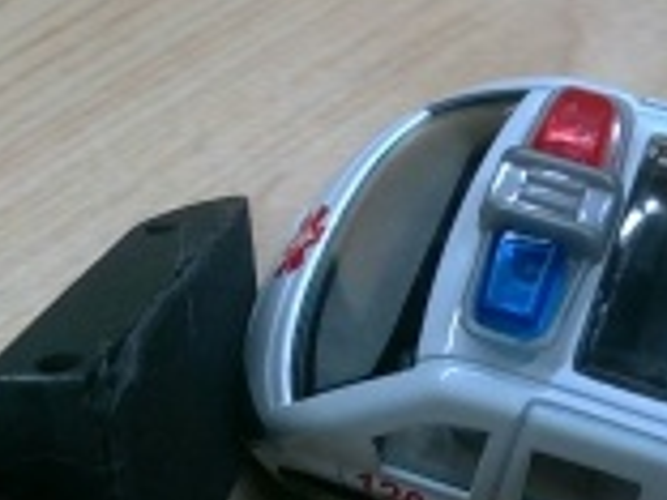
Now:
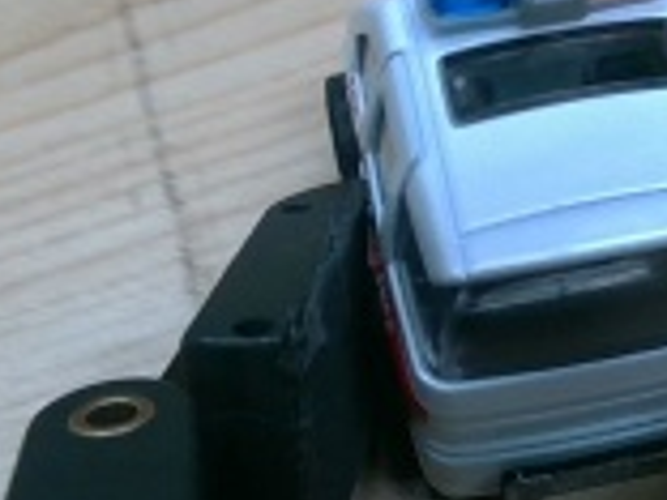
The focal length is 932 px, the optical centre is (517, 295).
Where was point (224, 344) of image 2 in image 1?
on the gripper
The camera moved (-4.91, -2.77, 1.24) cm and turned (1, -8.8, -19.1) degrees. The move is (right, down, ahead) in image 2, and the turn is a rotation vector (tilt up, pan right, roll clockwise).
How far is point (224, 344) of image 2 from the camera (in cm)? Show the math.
In image 1: it moves with the camera, so can't triangulate
Depth by eye ≈ 7.2 cm
